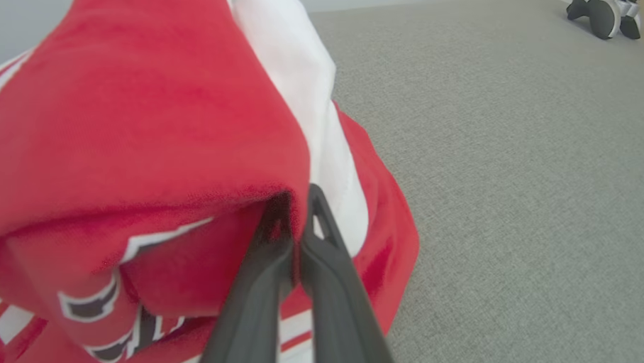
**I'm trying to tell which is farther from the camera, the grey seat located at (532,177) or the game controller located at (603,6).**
The game controller is the farther one.

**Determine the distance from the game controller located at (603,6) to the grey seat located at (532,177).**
Approximately 491 millimetres.

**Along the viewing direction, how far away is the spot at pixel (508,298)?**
The camera is 239 millimetres from the spot at pixel (508,298).

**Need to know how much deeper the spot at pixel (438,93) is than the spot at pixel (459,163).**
I'd say 61 millimetres.

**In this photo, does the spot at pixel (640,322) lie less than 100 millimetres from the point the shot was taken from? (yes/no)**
No.

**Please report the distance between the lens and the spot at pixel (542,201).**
Estimated at 306 millimetres.

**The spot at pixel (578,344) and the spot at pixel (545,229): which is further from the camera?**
It's the spot at pixel (545,229).

